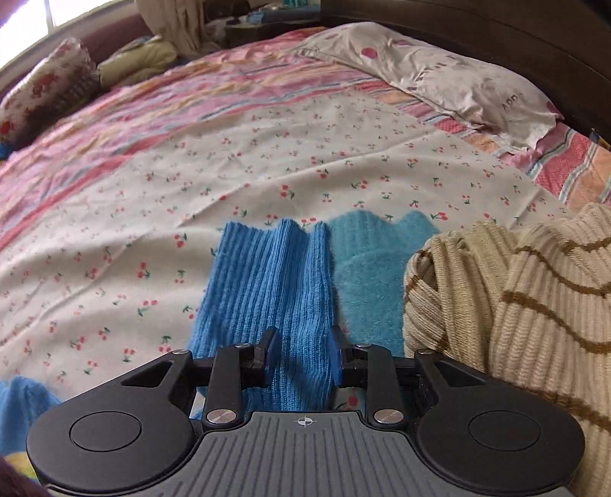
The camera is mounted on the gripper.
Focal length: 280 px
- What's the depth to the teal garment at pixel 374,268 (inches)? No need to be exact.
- 6 inches.
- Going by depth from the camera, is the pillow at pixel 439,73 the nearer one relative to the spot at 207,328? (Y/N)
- N.
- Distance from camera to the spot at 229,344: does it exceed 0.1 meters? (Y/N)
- Y.
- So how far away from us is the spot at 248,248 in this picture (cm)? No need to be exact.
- 21 centimeters.
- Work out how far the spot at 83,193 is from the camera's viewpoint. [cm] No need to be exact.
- 30 centimeters.
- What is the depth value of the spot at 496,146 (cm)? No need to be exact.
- 34 centimeters.
